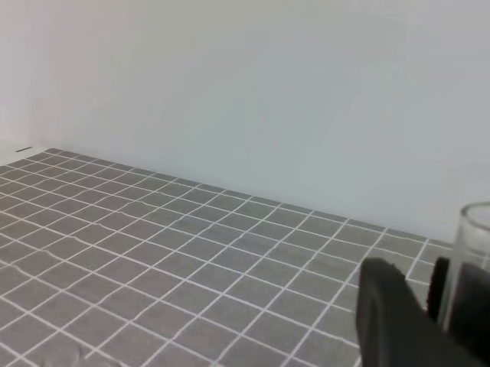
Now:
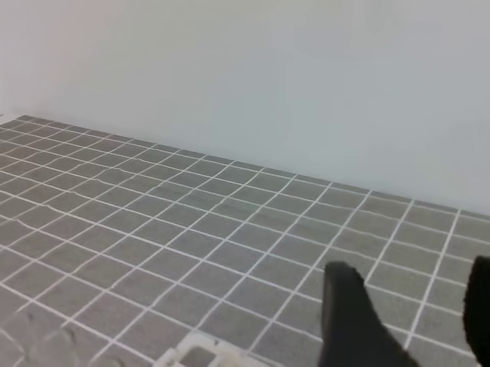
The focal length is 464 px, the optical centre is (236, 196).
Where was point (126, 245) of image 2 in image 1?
[149, 278]
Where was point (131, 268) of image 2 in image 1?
[154, 300]
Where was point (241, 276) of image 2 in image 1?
[260, 311]
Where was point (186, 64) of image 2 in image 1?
[208, 104]
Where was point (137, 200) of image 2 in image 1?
[159, 233]
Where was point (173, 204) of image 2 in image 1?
[193, 238]
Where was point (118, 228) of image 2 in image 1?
[141, 261]
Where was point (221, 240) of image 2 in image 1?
[240, 274]
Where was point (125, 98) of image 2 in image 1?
[149, 134]
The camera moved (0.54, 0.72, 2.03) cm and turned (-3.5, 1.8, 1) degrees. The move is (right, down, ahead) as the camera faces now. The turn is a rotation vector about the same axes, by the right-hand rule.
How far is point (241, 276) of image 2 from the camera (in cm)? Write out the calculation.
Match in image 1: (260, 311)
Lens distortion: small
Corrected for the turn = (260, 311) rotated by (3.5, -1.8, -1) degrees = (247, 281)
Disparity in x = 247 − 241 = 6 px, too small to triangulate
Estimated depth ≈ 41.5 cm
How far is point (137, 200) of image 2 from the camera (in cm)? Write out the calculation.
Match in image 1: (159, 233)
Lens distortion: small
Corrected for the turn = (159, 233) rotated by (3.5, -1.8, -1) degrees = (145, 206)
Disparity in x = 145 − 137 = 8 px, too small to triangulate
Estimated depth ≈ 55.3 cm
